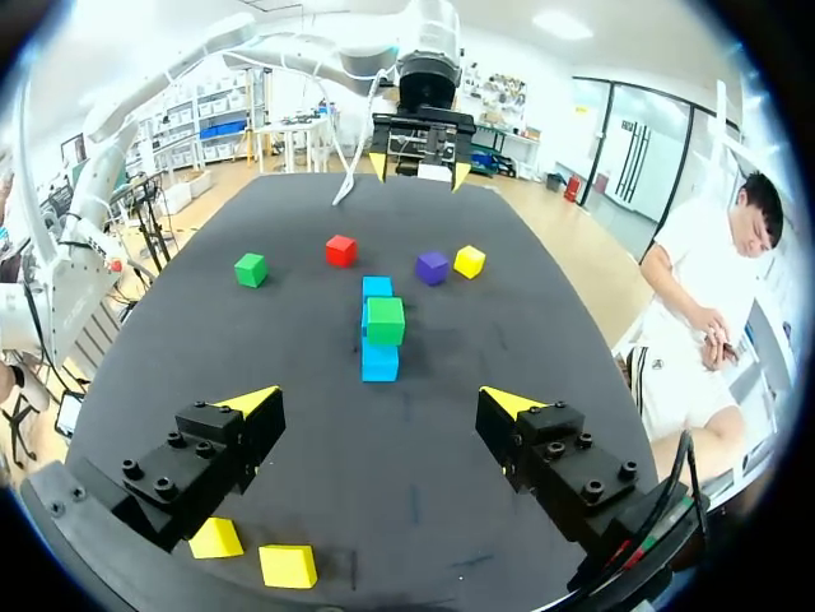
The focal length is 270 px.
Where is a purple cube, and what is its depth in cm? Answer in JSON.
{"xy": [431, 264], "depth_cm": 33.1}
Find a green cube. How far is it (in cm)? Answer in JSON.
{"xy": [386, 311], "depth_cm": 22.2}
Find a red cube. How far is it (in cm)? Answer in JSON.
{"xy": [340, 249], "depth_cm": 34.1}
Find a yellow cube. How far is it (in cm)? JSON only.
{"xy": [471, 260], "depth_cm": 35.2}
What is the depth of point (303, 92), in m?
3.01
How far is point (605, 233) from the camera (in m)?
2.78
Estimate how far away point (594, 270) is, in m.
1.98
